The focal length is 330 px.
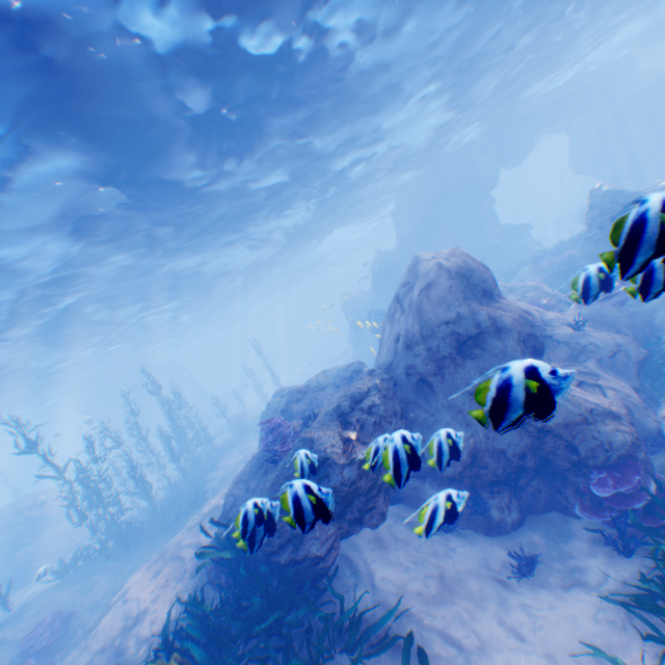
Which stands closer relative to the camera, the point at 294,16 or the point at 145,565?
the point at 294,16

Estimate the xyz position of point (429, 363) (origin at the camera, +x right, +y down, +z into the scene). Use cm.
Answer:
(222, 70, 760)

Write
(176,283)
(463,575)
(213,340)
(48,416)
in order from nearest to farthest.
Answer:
1. (463,575)
2. (176,283)
3. (48,416)
4. (213,340)

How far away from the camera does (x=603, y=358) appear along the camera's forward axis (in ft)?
28.5

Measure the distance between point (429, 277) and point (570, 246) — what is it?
65.2 ft

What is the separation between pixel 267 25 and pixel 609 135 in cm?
3461

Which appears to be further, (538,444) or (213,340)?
(213,340)

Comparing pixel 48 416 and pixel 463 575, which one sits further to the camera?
pixel 48 416

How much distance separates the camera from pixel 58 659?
1023 cm

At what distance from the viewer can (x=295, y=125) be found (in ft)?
43.6

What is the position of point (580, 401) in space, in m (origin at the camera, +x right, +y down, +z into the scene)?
(4.80, 1.34, 6.44)

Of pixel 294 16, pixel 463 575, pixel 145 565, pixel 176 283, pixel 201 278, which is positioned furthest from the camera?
pixel 201 278

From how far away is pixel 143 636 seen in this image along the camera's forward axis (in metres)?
6.91

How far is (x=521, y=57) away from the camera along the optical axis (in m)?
18.2

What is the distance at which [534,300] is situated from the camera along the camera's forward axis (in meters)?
12.7

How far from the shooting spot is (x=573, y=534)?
626cm

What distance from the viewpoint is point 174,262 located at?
65.6 feet

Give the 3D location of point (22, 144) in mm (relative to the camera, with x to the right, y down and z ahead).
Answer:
(-7630, -4614, 8180)

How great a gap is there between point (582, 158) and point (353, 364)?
1369 inches

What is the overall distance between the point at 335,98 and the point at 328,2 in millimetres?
4104

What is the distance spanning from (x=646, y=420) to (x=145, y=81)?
1409 centimetres

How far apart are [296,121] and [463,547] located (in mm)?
14732

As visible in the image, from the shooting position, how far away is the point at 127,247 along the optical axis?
50.9 feet
